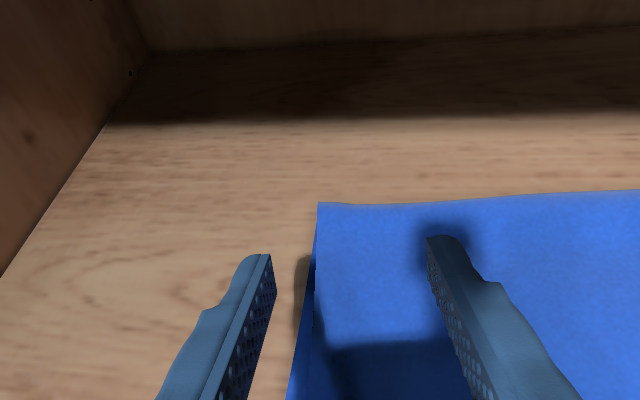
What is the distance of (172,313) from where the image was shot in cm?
22.7

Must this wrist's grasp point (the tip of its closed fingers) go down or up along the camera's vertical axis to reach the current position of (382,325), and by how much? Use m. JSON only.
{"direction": "down", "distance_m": 0.030}

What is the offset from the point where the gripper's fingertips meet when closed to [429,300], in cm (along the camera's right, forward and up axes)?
(3.8, 3.5, -2.1)

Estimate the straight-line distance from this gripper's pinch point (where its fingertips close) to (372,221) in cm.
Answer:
6.9

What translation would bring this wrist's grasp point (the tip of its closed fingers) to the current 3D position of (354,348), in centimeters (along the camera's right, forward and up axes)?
(0.4, 2.5, -3.9)

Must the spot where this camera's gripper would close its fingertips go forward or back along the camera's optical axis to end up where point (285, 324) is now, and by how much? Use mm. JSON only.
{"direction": "forward", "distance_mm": 48}

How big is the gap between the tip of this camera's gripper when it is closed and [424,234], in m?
0.071

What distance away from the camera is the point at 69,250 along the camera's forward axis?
0.266m

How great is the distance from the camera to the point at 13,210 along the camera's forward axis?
0.269 m

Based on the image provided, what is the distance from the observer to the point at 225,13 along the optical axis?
0.369 m

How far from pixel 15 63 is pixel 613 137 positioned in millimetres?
354

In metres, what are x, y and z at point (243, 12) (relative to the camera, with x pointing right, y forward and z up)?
(-0.062, 0.366, 0.152)

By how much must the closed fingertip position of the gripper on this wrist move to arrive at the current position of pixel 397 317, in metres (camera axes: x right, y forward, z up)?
(0.023, 0.032, -0.027)

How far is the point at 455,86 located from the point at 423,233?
13.8 centimetres

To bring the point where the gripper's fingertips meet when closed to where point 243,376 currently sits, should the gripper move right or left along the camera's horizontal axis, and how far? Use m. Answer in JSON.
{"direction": "left", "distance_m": 0.030}

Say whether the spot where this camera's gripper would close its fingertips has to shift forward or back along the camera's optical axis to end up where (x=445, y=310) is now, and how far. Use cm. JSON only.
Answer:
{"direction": "back", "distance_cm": 3.2}

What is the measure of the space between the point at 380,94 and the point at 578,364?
0.209 metres

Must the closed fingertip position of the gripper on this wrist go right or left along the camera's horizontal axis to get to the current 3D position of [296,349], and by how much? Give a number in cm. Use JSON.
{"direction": "left", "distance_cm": 2.1}

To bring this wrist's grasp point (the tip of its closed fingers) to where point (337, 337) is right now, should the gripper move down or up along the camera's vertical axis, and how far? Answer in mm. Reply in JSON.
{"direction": "down", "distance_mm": 35}

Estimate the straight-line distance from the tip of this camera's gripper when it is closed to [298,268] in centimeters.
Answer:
7.2
